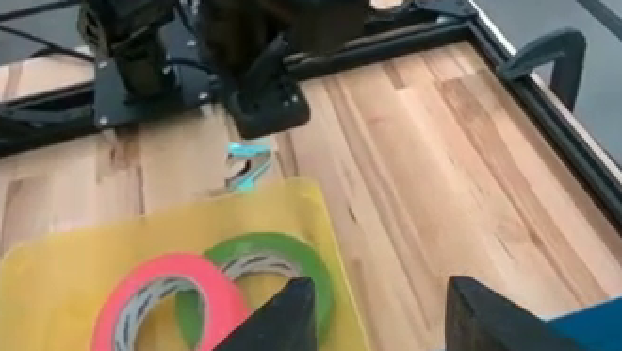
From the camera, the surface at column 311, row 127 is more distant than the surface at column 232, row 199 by 12 centimetres.
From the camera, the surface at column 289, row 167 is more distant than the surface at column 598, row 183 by 8 centimetres.
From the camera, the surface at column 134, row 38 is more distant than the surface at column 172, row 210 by 11 centimetres.
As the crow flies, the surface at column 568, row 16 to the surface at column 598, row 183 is 193 centimetres.
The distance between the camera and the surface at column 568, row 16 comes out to 223 centimetres.
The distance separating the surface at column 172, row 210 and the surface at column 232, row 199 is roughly 5 centimetres.
